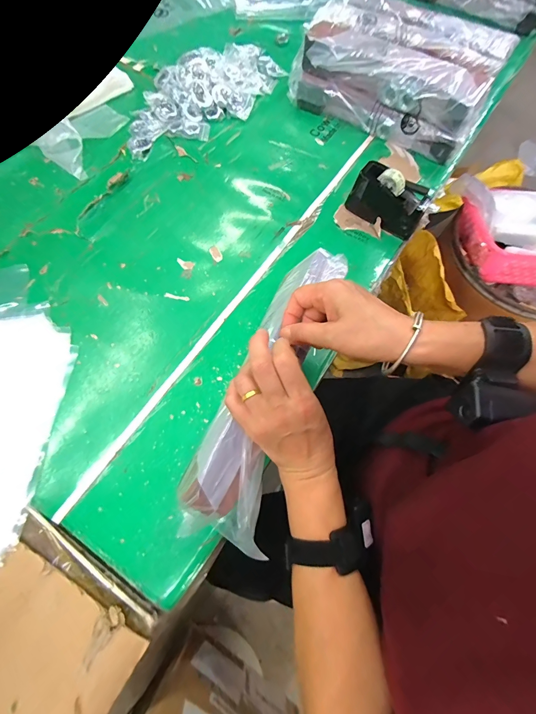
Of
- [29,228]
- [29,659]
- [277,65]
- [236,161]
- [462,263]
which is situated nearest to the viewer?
[29,659]

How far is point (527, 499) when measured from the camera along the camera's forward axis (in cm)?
18.1

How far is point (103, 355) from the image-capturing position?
41.7 centimetres

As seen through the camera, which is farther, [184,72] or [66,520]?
[184,72]

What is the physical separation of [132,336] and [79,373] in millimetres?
77

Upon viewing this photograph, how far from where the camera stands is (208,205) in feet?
1.686

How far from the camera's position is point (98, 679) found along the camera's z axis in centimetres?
29.6

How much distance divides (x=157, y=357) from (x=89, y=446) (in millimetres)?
129

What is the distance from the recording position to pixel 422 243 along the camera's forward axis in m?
0.725

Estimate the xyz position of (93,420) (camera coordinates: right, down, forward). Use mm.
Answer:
(-209, 76, 387)

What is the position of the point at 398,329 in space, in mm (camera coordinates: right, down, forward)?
(109, -23, 271)

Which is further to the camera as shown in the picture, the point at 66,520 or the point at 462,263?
the point at 462,263

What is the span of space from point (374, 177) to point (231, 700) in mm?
704

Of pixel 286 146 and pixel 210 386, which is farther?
pixel 286 146

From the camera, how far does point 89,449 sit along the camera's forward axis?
1.240 ft

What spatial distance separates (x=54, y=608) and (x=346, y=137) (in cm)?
76.9

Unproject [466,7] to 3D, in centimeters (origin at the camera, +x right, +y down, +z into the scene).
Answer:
(45.0, -79.4, 73.3)

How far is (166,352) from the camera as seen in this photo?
423 millimetres

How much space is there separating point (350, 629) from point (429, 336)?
250mm

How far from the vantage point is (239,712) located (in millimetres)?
378

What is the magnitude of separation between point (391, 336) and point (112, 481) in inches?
13.10

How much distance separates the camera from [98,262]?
466 mm

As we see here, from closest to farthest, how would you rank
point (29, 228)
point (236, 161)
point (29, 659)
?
point (29, 659) → point (29, 228) → point (236, 161)
